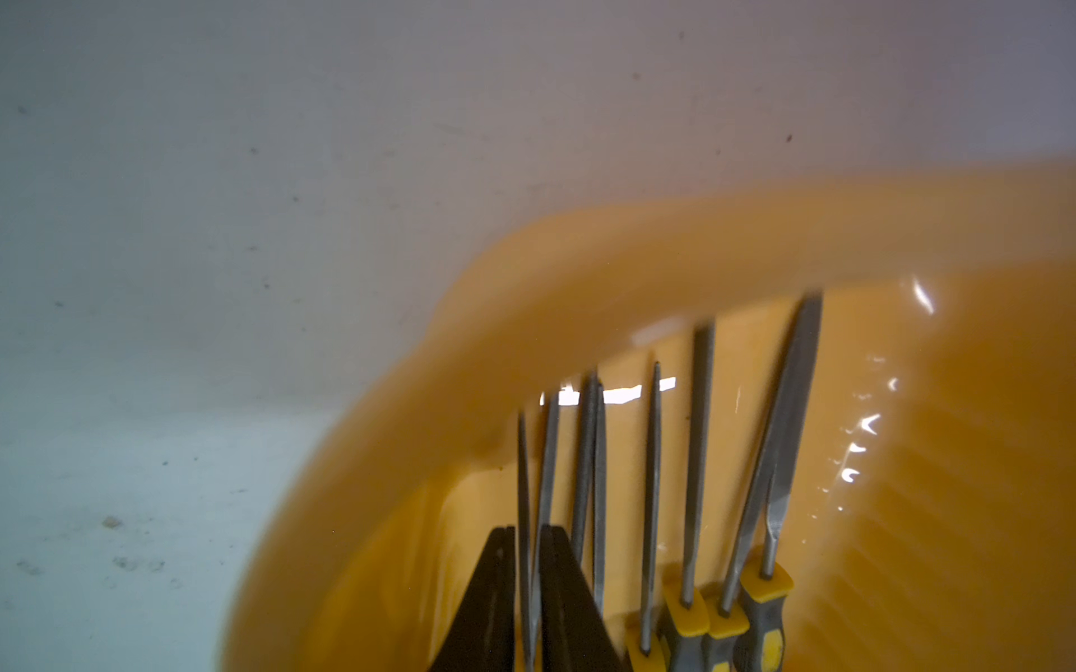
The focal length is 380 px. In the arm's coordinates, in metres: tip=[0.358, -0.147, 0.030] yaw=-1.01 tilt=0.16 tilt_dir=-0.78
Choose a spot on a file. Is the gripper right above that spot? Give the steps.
File: pixel (525, 467)
Going straight down, the gripper lands at: (521, 484)
Gap right in the image ≈ 0.001 m
Gap up in the image ≈ 0.005 m
Image right, in the arm's axes = (cos(yaw), sin(yaw)) = (cos(-1.01), sin(-1.01)) = (0.532, -0.847)
Image up, in the arm's axes = (-sin(yaw), cos(yaw)) = (0.847, 0.532)
Move = gap right × image right + gap up × image up = 0.001 × (0.532, -0.847) + 0.005 × (0.847, 0.532) = (0.005, 0.002) m
New position = tip + move = (0.358, -0.147) + (0.005, 0.002) = (0.363, -0.145) m
Distance to move = √(0.005² + 0.002²) = 0.005 m
Lined up (within 0.02 m)? 0.005 < 0.02, so yes
